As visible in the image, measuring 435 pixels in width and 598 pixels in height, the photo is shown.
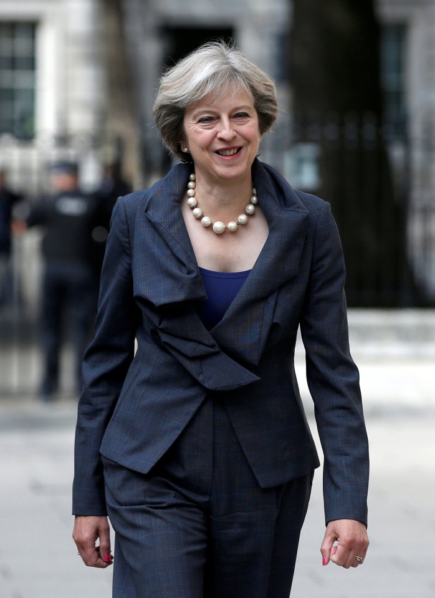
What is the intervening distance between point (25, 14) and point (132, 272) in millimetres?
21919

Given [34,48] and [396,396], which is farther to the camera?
[34,48]

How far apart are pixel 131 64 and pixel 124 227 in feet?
80.6

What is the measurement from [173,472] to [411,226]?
14519 mm

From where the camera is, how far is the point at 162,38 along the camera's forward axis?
31.0m

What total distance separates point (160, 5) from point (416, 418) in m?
18.4

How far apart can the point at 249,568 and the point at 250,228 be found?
0.76 metres

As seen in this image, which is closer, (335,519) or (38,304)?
(335,519)

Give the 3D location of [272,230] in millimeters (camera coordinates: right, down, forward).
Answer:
(121, -152, 4055)

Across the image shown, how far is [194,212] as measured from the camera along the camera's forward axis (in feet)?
13.6

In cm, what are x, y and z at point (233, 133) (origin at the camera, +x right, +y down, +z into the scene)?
(3, -36, 398)

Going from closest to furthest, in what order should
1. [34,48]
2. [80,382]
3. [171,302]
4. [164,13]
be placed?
[171,302]
[80,382]
[34,48]
[164,13]

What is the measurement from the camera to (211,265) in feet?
13.2

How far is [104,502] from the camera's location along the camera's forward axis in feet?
13.9

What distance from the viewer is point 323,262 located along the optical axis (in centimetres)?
409

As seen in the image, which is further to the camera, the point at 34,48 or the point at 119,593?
the point at 34,48

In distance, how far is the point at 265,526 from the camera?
13.1ft

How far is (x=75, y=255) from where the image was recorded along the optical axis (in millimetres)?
13968

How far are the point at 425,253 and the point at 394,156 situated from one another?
1.01 metres

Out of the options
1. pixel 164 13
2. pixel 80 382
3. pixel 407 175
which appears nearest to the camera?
pixel 80 382

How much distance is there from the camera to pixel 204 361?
3933 mm

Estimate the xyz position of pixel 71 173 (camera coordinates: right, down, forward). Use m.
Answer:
(-1.12, -0.96, 14.02)

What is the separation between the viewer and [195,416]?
13.0ft
